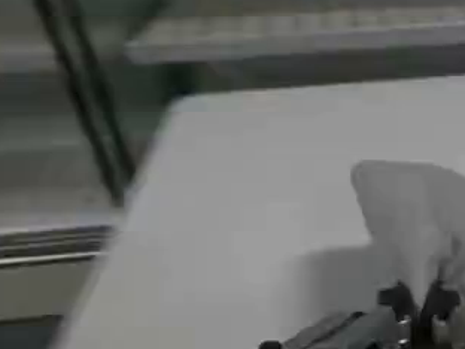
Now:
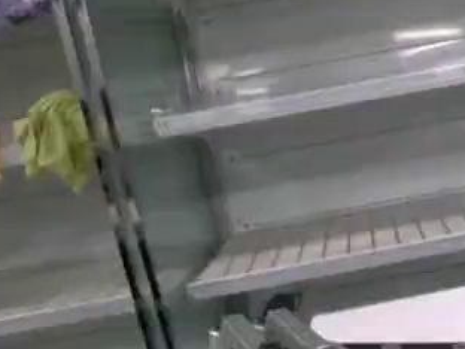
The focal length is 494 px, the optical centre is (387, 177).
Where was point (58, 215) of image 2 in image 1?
out of view
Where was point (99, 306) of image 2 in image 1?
[15, 59]
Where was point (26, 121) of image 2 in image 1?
out of view
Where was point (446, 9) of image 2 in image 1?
out of view
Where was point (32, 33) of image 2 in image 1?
out of view
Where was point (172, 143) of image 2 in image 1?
out of view
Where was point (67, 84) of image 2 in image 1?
out of view
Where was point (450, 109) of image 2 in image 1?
out of view
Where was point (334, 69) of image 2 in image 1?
out of view
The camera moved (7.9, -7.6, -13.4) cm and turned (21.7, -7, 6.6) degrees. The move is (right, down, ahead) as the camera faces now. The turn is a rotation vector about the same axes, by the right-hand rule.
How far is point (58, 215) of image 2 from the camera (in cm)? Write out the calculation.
In image 1: out of view, so can't triangulate
Depth ≈ 143.6 cm
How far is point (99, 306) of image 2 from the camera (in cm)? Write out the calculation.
In image 1: (15, 59)
Lens distortion: too large to triangulate
Depth ≈ 107.0 cm
